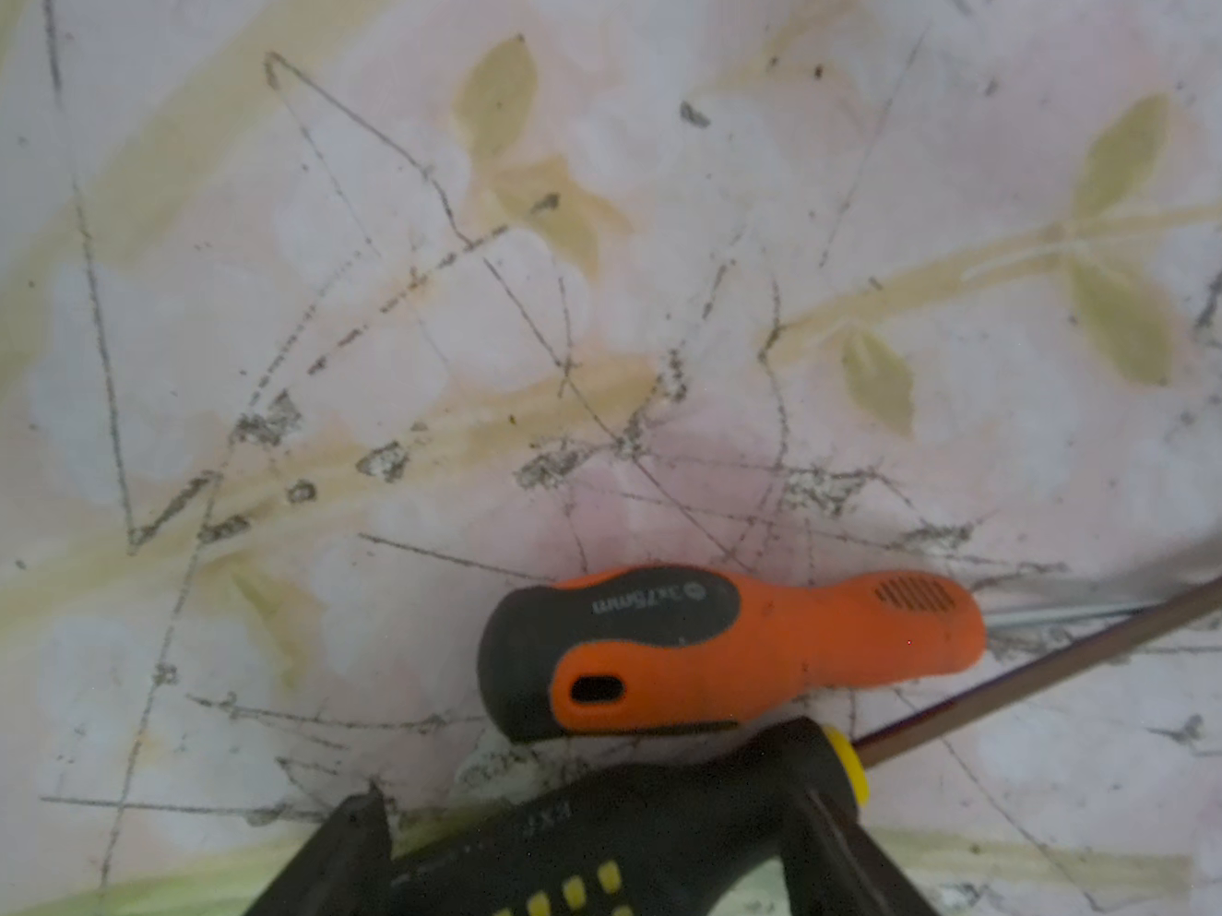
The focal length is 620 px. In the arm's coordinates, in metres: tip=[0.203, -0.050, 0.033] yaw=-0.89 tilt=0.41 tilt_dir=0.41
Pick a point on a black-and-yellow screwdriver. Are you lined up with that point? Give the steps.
Black-and-yellow screwdriver: pixel (575, 897)
Going straight down, the gripper lands at: (586, 827)
Gap right in the picture ≈ -0.002 m
Gap up in the picture ≈ -0.007 m
Picture right, in the arm's axes = (cos(yaw), sin(yaw)) = (cos(-0.89), sin(-0.89)) = (0.629, -0.777)
Picture up, in the arm's axes = (-sin(yaw), cos(yaw)) = (0.777, 0.629)
Move = gap right · picture right + gap up · picture up = -0.002 · (0.629, -0.777) + (-0.007) · (0.777, 0.629) = (-0.007, -0.003) m
New position = tip + move = (0.203, -0.050) + (-0.007, -0.003) = (0.196, -0.053) m
Length of the move = √((-0.007)² + (-0.003)²) = 0.008 m
Lined up (within 0.02 m)? 0.008 < 0.02, so yes
